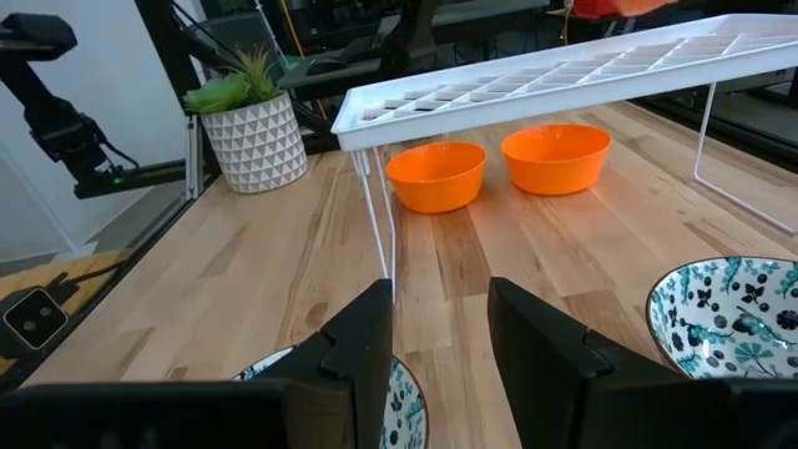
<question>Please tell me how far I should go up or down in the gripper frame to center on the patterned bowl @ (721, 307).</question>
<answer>72 millimeters down</answer>
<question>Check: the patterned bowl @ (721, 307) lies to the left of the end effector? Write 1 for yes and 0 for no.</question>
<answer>0</answer>
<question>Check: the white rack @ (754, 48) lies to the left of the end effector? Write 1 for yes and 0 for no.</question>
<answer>0</answer>
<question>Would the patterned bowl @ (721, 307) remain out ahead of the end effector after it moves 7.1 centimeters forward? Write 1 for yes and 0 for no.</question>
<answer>1</answer>
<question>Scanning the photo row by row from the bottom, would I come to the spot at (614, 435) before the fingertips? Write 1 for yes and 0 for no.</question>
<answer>1</answer>
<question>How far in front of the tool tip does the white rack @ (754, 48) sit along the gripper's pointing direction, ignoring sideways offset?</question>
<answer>187 millimeters</answer>
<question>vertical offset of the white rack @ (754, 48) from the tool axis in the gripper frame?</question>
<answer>72 millimeters up</answer>
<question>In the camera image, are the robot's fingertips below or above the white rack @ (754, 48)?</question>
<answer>below</answer>
